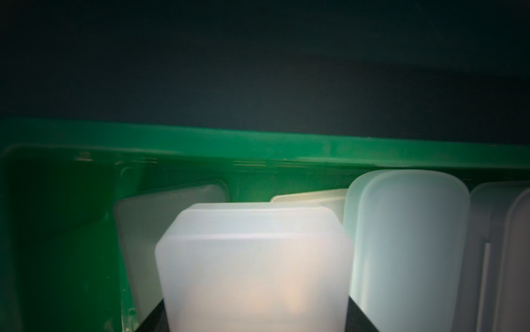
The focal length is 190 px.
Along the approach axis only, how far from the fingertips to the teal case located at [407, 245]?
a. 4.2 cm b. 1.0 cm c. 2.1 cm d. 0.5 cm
c
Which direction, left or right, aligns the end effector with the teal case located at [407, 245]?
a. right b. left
a
